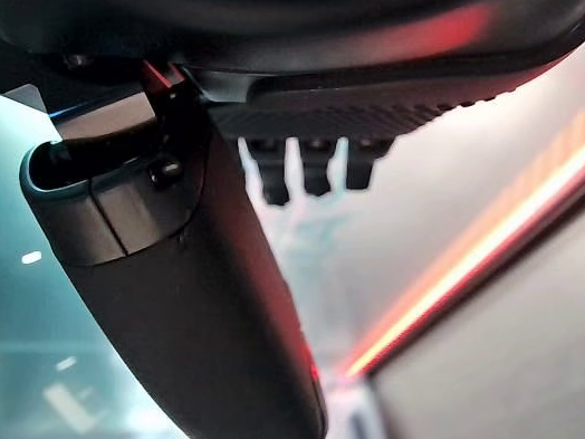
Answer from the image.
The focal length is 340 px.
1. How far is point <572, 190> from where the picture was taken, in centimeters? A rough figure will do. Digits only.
57
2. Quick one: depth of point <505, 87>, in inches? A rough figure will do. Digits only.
3
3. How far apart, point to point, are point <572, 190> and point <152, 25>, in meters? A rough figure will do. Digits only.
0.70
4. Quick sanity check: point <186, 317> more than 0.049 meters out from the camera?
yes
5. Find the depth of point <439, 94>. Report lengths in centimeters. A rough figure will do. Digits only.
7
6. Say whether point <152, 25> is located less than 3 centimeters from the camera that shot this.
no
